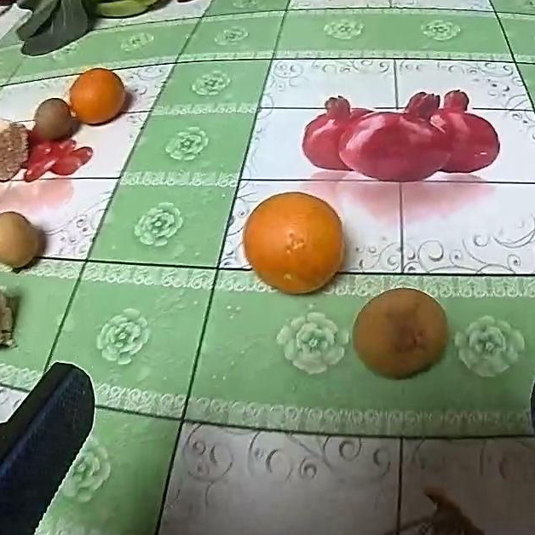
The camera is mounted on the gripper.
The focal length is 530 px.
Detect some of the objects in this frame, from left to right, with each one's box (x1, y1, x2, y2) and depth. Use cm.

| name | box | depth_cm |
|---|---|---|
| brown kiwi fruit | [32, 98, 74, 141] | 24.5 |
| orange fruit | [67, 67, 126, 125] | 24.8 |
| orange fruit | [243, 192, 344, 294] | 16.4 |
| brown kiwi fruit | [352, 288, 448, 379] | 15.0 |

